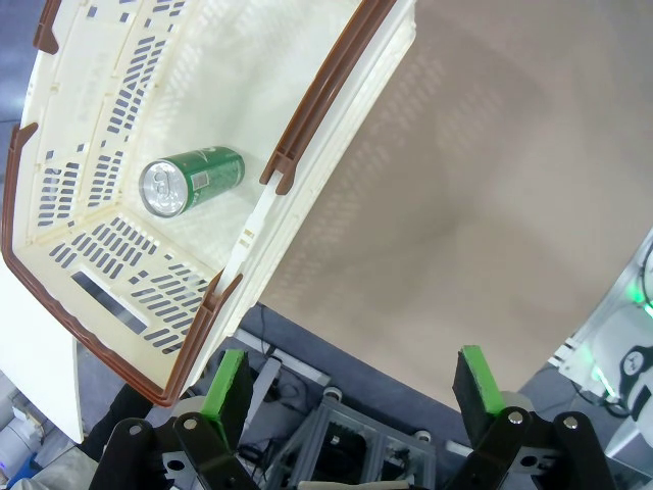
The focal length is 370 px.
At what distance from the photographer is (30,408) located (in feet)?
6.183

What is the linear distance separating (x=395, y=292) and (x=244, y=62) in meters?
0.312

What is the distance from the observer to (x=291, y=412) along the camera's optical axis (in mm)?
1753

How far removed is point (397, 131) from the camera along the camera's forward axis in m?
0.359

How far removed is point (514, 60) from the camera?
304 millimetres

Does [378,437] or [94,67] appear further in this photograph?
[378,437]

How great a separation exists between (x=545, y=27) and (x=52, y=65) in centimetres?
46.5

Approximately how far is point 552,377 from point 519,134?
150.9 centimetres

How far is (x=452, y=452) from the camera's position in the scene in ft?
5.287

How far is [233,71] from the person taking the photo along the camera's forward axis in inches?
14.60

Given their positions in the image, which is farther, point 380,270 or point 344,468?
point 344,468

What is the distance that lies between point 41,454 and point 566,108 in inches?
121.96

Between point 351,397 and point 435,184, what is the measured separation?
1.511 m

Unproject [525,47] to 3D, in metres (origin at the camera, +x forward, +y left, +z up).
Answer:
(0.295, -0.203, 0.206)

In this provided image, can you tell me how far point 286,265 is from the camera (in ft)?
1.452

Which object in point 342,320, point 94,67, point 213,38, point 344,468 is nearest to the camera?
point 94,67

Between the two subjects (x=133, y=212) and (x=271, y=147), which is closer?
(x=271, y=147)

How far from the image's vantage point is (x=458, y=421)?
5.272ft

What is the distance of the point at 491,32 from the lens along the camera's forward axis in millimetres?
299

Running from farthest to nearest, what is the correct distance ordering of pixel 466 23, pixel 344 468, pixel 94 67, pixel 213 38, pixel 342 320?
pixel 344 468 > pixel 342 320 > pixel 213 38 > pixel 466 23 > pixel 94 67

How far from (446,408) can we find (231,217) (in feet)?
5.142

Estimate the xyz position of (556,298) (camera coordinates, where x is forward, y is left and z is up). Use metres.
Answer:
(0.379, -0.275, -0.056)

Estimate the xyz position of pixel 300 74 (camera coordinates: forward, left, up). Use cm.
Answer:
(35.7, 2.6, 18.6)
